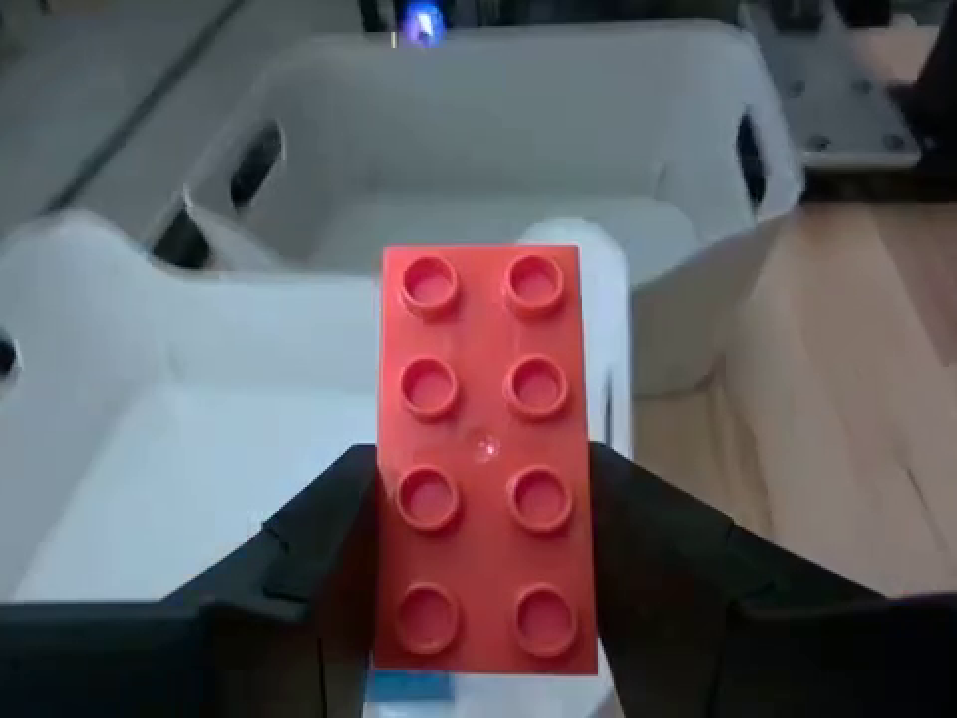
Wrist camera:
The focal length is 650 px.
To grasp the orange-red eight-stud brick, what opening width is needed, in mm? Approx. 30 millimeters
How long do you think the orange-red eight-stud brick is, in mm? Approx. 62 millimeters
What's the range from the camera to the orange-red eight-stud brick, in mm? Approx. 94 millimeters
